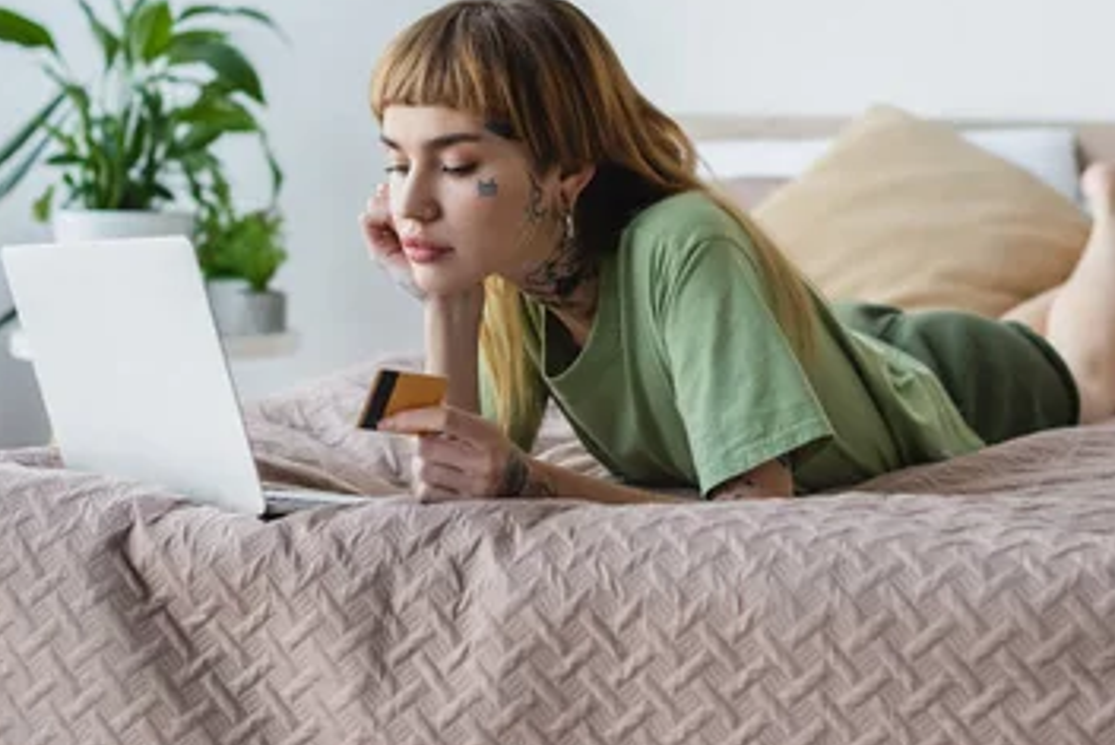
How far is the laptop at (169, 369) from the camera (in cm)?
162.4
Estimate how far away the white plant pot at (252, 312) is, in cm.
354.9
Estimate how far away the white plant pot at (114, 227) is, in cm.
346.3
